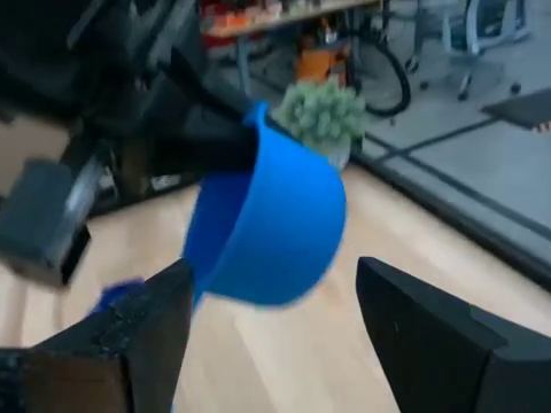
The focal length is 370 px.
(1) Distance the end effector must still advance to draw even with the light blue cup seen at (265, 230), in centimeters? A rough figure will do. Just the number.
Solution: 3
